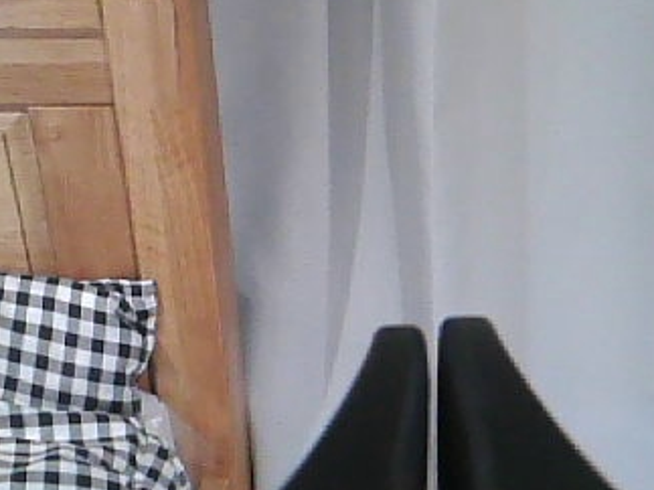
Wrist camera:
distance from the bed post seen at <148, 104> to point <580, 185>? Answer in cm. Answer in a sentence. I'd say 36.7 cm.
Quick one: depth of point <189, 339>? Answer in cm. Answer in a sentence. I'd say 83.4 cm.
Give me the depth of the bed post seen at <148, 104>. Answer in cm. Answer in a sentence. It's 73.7 cm away.
